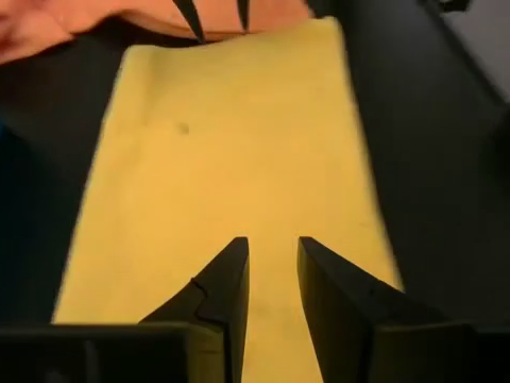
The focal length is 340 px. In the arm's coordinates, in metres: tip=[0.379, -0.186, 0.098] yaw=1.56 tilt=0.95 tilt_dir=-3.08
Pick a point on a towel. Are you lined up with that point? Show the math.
Towel: pixel (229, 148)
Spot straight below the gripper: (279, 331)
Gap right in the image ~ -0.031 m
Gap up in the image ~ 0.137 m
Image right, in the arm's axes = (cos(yaw), sin(yaw)) = (cos(1.56), sin(1.56)) = (0.011, 1.000)
Image up, in the arm's axes = (-sin(yaw), cos(yaw)) = (-1.000, 0.011)
Move = gap right * image right + gap up * image up = -0.031 * (0.011, 1.000) + 0.137 * (-1.000, 0.011) = (-0.137, -0.029) m
Target = tip + move = (0.379, -0.186) + (-0.137, -0.029) = (0.242, -0.215) m
Length of the move = sqrt((-0.137)**2 + (-0.029)**2) = 0.140 m
Lined up (within 0.02 m)? 0.140 >= 0.02, so no
